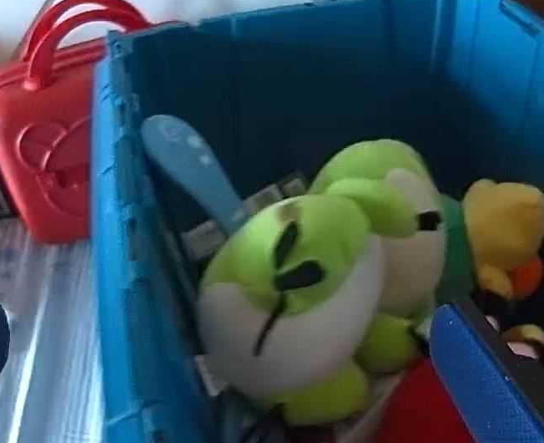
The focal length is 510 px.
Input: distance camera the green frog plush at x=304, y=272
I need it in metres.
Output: 0.242 m or so.
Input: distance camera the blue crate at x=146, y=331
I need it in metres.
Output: 0.217 m or so.
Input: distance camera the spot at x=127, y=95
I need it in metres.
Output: 0.354 m or so.
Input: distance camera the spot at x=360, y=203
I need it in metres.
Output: 0.275 m or so.
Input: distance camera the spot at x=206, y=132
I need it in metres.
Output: 0.534 m or so.
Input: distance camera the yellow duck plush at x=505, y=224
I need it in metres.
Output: 0.429 m or so.
